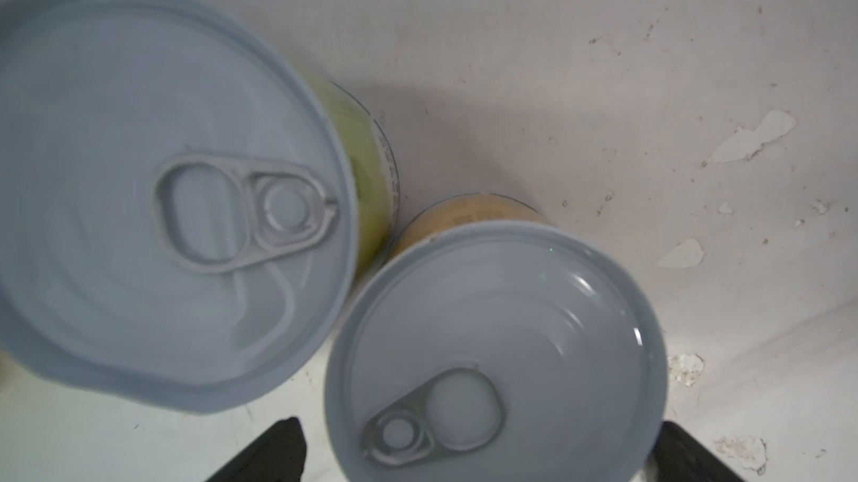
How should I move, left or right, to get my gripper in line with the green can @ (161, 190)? Left.
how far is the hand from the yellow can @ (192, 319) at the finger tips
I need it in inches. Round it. 3 in.
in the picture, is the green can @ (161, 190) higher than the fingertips Yes.
